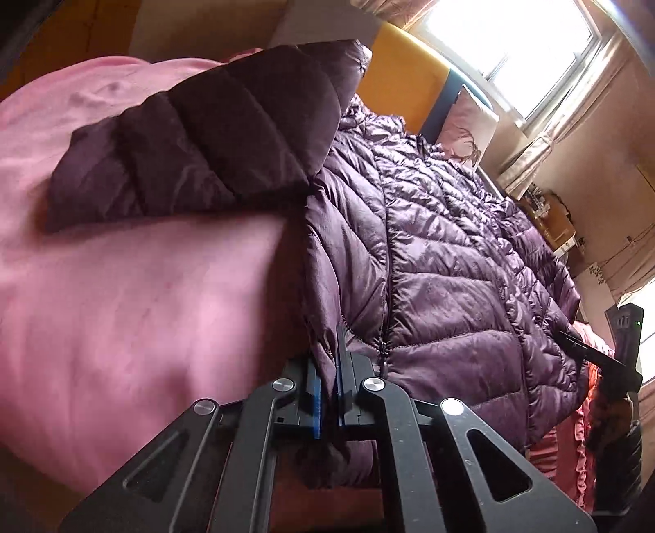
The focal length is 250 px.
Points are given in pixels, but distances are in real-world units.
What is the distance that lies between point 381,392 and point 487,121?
1292 mm

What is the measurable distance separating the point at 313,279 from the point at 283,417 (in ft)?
0.201

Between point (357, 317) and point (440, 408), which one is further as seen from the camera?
point (357, 317)

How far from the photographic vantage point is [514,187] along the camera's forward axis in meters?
1.320

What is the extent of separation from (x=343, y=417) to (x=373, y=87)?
1.071 m

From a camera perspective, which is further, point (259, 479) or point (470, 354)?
point (470, 354)

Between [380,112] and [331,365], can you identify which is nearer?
[331,365]

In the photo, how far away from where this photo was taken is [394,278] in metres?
0.155

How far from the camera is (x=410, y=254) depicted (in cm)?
17.1

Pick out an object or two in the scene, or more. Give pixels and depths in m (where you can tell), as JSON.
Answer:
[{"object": "cluttered shelf", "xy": [549, 213]}, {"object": "purple quilted puffer jacket", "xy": [450, 254]}, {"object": "pink sheet", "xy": [123, 308]}, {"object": "bright window", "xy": [512, 41]}, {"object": "orange headboard", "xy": [401, 82], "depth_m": 0.771}]

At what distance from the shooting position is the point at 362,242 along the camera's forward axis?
0.164m

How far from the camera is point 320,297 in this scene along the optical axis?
10.6 centimetres

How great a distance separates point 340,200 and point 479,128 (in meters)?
1.139

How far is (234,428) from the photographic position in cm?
6.3

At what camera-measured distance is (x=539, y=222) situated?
134.0 centimetres

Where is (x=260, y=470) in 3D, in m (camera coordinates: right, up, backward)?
(-0.015, -0.044, -0.044)

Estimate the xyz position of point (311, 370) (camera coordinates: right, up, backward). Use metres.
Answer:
(-0.005, -0.034, -0.086)

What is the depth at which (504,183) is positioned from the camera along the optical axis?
136.3 cm
